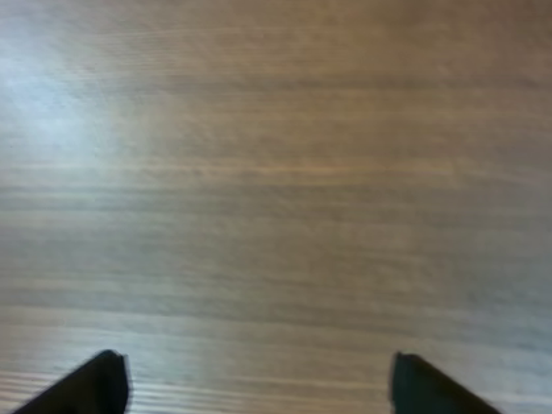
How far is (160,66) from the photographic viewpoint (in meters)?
0.239

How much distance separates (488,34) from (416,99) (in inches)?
1.79

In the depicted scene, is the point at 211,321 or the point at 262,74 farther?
the point at 211,321

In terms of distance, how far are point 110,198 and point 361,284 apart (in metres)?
0.157

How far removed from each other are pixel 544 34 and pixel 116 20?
225mm

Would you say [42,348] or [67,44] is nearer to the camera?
[67,44]

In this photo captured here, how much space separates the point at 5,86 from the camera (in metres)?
0.250

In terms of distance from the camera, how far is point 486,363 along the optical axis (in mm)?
244

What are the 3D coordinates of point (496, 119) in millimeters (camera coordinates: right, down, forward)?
(113, -45, 225)

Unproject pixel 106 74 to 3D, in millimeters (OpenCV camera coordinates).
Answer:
(-98, -76, 242)

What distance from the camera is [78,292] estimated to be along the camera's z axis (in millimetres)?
265

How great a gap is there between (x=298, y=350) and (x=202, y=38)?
0.187 m

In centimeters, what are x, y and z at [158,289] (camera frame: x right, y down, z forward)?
(-7.2, 5.1, 25.8)

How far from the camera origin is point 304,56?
0.755 feet

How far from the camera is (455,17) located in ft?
0.722

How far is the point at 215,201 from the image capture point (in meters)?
0.247

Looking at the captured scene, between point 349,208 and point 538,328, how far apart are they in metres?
0.123

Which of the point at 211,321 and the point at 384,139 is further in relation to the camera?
the point at 211,321

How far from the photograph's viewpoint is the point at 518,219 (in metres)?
0.231

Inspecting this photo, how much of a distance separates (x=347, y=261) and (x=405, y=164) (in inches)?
2.45

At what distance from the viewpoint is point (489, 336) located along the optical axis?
24.2cm
